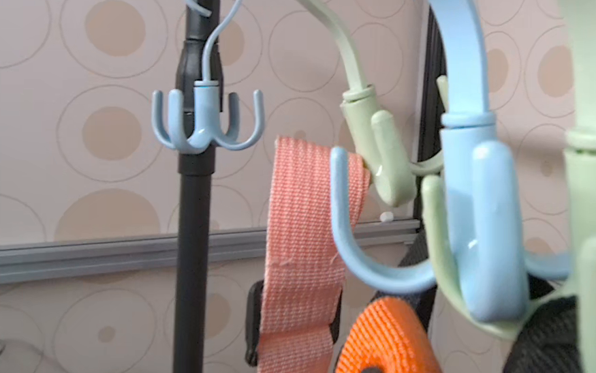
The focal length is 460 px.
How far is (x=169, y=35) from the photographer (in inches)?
22.41

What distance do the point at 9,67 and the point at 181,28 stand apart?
170 millimetres

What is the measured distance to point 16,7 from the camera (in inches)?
20.40

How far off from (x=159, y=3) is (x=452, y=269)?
1.745ft

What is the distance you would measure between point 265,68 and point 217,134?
30.5 centimetres

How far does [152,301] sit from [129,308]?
0.082 feet

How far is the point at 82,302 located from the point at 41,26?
288mm

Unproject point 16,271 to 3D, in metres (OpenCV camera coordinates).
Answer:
(-0.278, 0.075, 0.552)

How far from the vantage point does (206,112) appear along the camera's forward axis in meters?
0.33

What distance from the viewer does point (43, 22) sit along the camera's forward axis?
0.53m

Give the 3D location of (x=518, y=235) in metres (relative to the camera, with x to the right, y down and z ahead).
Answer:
(0.052, 0.011, 0.102)

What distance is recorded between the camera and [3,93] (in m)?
0.53

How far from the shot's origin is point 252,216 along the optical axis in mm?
653

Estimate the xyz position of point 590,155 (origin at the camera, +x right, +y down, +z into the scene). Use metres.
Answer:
(0.055, -0.005, 0.077)

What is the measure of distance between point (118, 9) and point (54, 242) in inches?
9.85

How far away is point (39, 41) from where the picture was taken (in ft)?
1.74

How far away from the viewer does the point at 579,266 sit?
0.08 m

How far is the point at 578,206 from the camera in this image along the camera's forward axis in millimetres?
79
